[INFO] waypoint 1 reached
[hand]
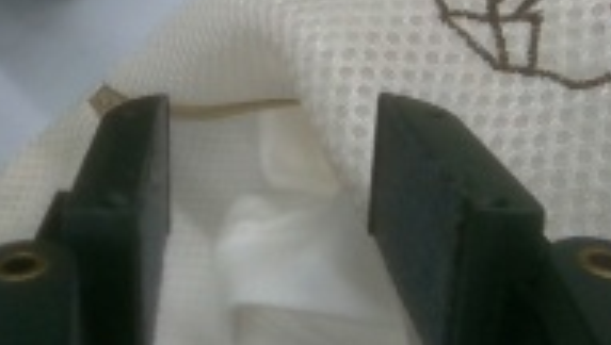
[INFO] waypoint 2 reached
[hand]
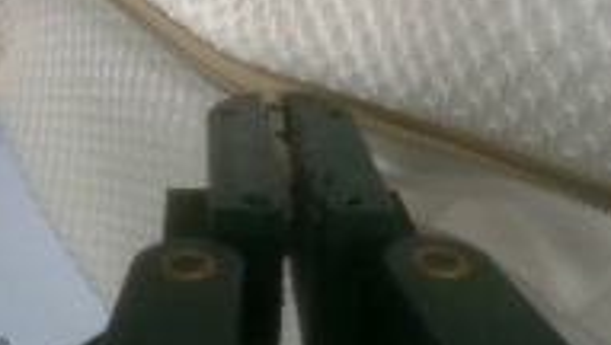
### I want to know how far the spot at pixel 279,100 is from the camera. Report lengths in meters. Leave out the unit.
0.102

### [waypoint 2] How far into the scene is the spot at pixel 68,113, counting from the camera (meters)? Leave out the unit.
0.152

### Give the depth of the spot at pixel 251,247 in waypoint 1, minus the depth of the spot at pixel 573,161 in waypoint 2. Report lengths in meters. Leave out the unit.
0.096

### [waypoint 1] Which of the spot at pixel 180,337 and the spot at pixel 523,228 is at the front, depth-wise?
spot at pixel 523,228

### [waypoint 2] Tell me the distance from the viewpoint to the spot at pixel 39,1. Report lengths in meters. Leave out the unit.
0.154

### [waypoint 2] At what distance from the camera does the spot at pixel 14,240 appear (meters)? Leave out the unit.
0.196

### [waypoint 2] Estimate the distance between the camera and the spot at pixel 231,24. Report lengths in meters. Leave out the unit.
0.106

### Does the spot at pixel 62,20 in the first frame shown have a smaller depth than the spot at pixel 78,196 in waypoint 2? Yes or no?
No

